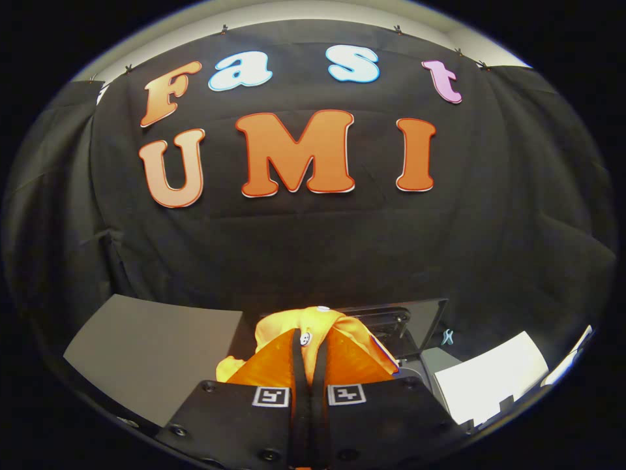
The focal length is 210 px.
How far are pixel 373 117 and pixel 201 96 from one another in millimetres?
630

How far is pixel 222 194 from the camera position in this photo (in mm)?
663

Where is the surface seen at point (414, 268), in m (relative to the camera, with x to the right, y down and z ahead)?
(0.432, 0.162, 0.811)

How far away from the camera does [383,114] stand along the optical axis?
602 millimetres

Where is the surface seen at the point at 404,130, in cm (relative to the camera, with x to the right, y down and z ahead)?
(34.0, -44.6, 63.1)

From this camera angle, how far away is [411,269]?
812 mm

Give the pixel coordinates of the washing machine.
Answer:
(408, 326)

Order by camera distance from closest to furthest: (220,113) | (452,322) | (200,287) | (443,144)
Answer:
(220,113) < (443,144) < (200,287) < (452,322)

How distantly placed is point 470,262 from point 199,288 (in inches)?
51.27

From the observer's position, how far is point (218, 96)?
1.712ft

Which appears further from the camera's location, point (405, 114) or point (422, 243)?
point (422, 243)

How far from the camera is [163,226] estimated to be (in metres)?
0.689

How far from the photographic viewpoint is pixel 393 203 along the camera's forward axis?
0.722 m

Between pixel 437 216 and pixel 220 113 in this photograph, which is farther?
pixel 437 216

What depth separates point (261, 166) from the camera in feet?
2.097

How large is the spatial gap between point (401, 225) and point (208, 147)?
2.522ft

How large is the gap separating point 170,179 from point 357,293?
89.7 cm

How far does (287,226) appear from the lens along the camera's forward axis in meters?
0.721
